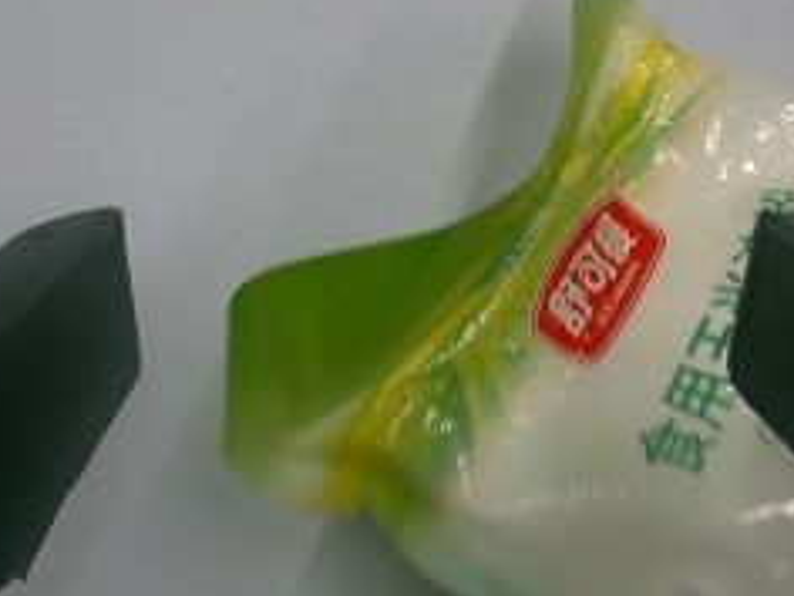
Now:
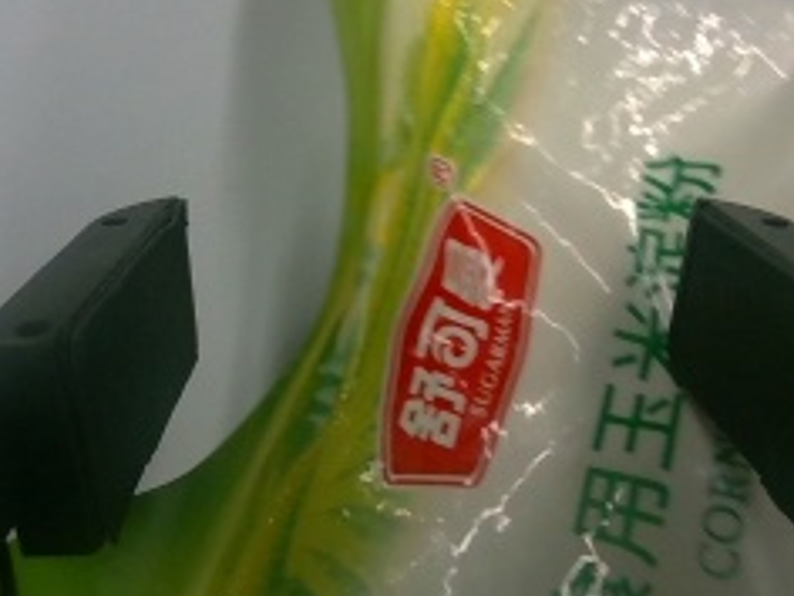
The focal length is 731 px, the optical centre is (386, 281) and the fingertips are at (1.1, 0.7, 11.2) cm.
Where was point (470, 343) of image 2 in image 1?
[603, 279]
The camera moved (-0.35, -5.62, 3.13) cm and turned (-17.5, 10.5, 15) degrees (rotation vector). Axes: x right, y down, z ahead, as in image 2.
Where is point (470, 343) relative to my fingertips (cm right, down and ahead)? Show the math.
Same point in image 1: (603, 279)
Lens distortion: small
With the camera's turn undone = (603, 279) rotated by (17.5, -10.5, -15) degrees = (434, 13)
Disparity in y = 13 - 343 = -330 px
Pixels from centre = 13 - 281 = -268 px
Depth = (focal length × move down - pixels from centre × move ahead) / disparity = (731 × (-5.62) - (-268) × 3.13) / (-330) = (-4108.22 - (-838.84)) / (-330) = -3269.38 / (-330) = 9.9 cm
Right of the camera = (x - centre x) × depth / focal length = (470 - 386) × 9.9 / 731 = 1.1 cm
Down from the camera = (y - centre y) × depth / focal length = (343 - 281) × 9.9 / 731 = 0.8 cm
From the fingertips = (right, down, depth) - fingertips = (1.1, 0.8, 9.9) - (1.1, 0.7, 11.2) = (0.0, 0.1, -1.3) cm
Between the fingers? yes
